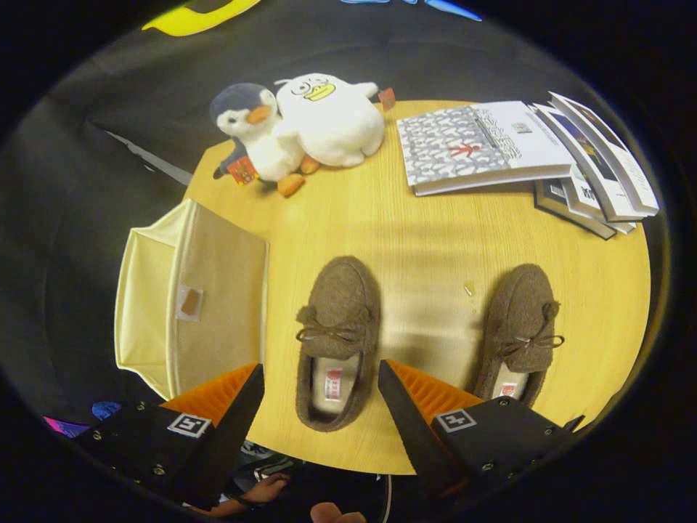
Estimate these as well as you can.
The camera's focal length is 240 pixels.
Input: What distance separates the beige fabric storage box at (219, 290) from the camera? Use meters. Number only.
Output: 0.252
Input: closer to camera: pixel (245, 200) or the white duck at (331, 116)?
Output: white duck at (331, 116)
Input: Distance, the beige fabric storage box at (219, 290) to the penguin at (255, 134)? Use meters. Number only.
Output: 0.263
